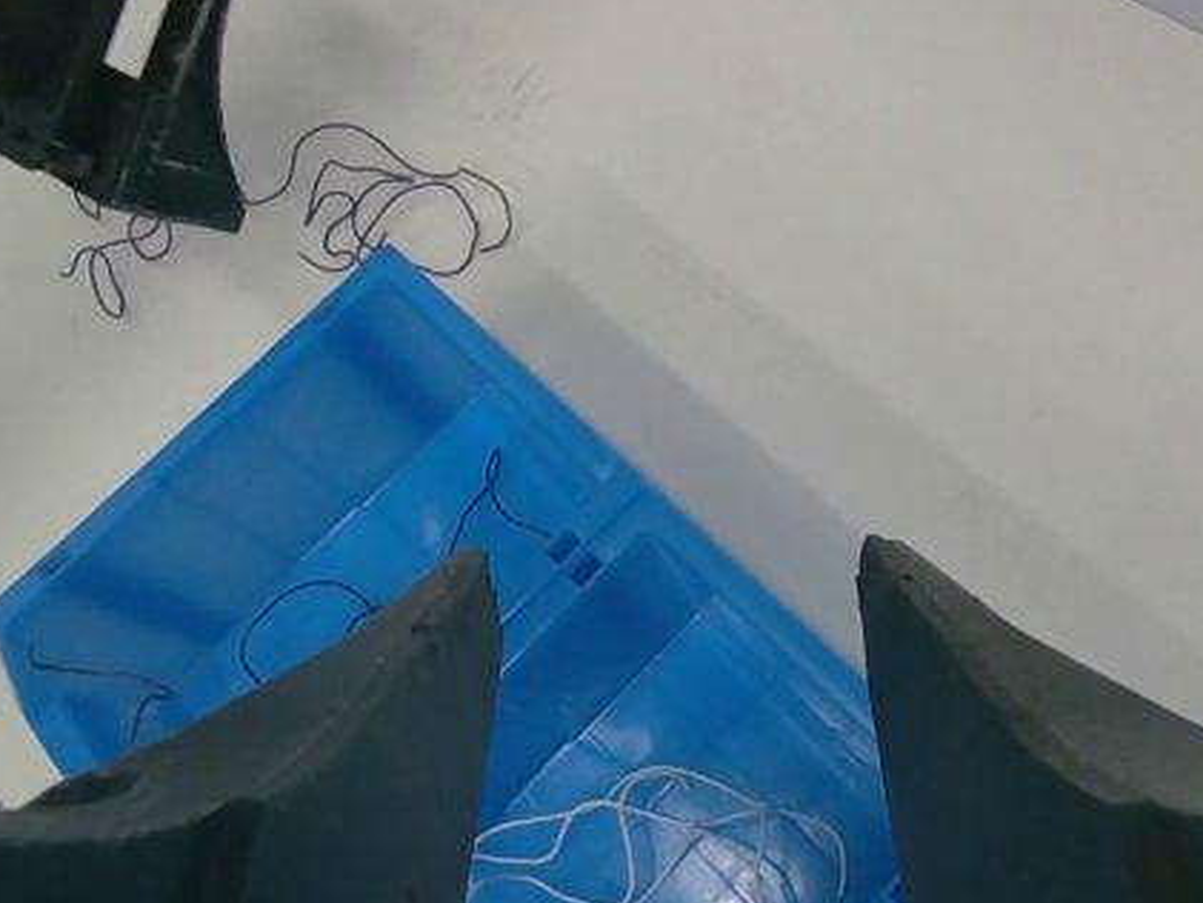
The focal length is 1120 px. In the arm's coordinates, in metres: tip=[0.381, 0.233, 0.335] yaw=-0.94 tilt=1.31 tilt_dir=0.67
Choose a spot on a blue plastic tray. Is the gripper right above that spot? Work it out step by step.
Blue plastic tray: at (384, 438)
Going straight down, the gripper lands at: (812, 813)
Offset right in the image ≈ -0.182 m
Offset up in the image ≈ 0.159 m
Image right, in the arm's axes = (cos(yaw), sin(yaw)) = (cos(-0.94), sin(-0.94)) = (0.590, -0.808)
Image up, in the arm's axes = (-sin(yaw), cos(yaw)) = (0.808, 0.590)
Move = offset right * image right + offset up * image up = -0.182 * (0.590, -0.808) + 0.159 * (0.808, 0.590) = (0.021, 0.241) m
Goal = tip + move = (0.381, 0.233) + (0.021, 0.241) = (0.402, 0.474) m
Distance to move = sqrt(0.021^2 + 0.241^2) = 0.242 m
Lined up (within 0.02 m)? 0.242 >= 0.02, so no
